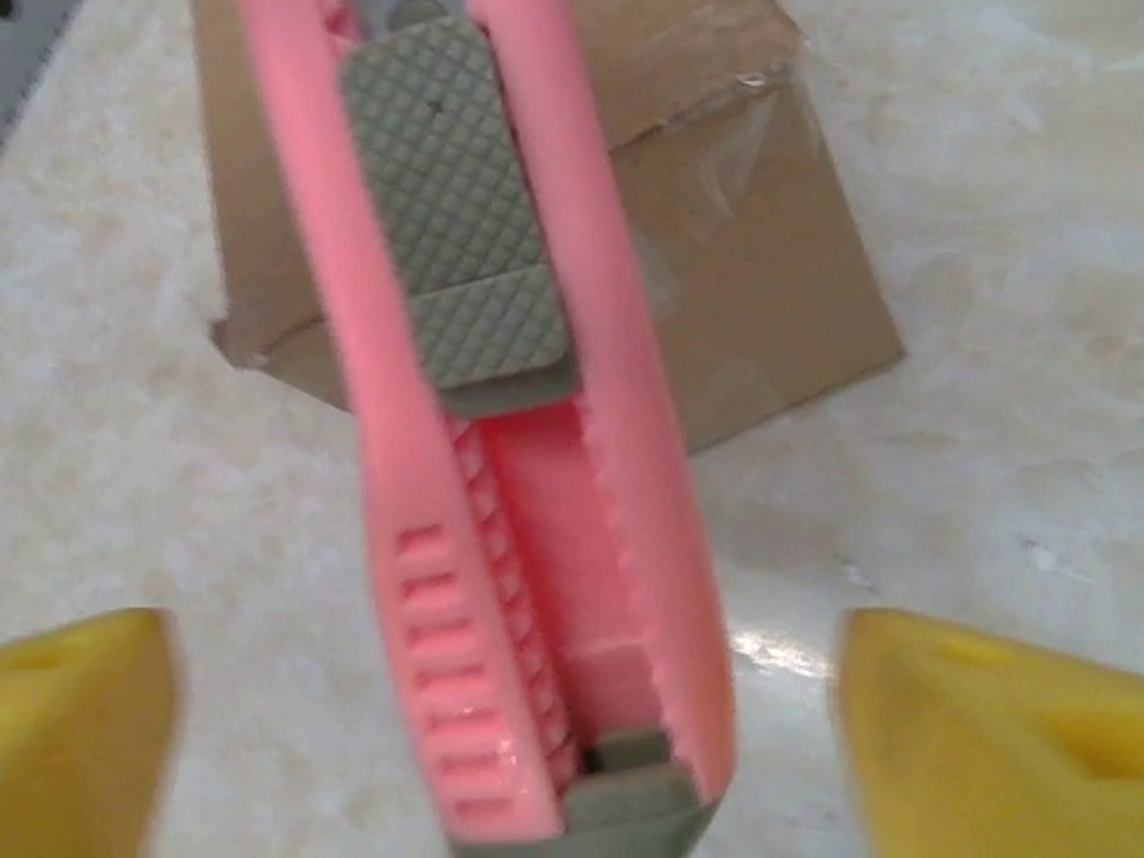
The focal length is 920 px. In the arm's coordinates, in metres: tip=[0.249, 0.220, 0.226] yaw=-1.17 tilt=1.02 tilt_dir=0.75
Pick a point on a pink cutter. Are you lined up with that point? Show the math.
Pink cutter: at (544, 590)
Where the gripper would land if lowered vertically: (507, 655)
Offset right in the image ≈ 0.008 m
Offset up in the image ≈ 0.005 m
Image right, in the arm's axes = (cos(yaw), sin(yaw)) = (cos(-1.17), sin(-1.17)) = (0.390, -0.921)
Image up, in the arm's axes = (-sin(yaw), cos(yaw)) = (0.921, 0.390)
Move = offset right × image right + offset up × image up = 0.008 × (0.390, -0.921) + 0.005 × (0.921, 0.390) = (0.008, -0.005) m
New position = tip + move = (0.249, 0.220) + (0.008, -0.005) = (0.257, 0.215) m
Distance to move = √(0.008² + (-0.005)²) = 0.009 m
Lined up (within 0.02 m)? 0.009 < 0.02, so yes
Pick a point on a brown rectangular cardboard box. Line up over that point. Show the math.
Brown rectangular cardboard box: at (771, 314)
Where the gripper would land if lowered vertically: (507, 655)
Offset right in the image ≈ 0.006 m
Offset up in the image ≈ 0.099 m
Image right, in the arm's axes = (cos(yaw), sin(yaw)) = (cos(-1.17), sin(-1.17)) = (0.390, -0.921)
Image up, in the arm's axes = (-sin(yaw), cos(yaw)) = (0.921, 0.390)
Move = offset right × image right + offset up × image up = 0.006 × (0.390, -0.921) + 0.099 × (0.921, 0.390) = (0.094, 0.033) m
New position = tip + move = (0.249, 0.220) + (0.094, 0.033) = (0.343, 0.253) m
Distance to move = √(0.094² + 0.033²) = 0.100 m
Lined up already (within 0.02 m)? 0.100 ≥ 0.02, so no
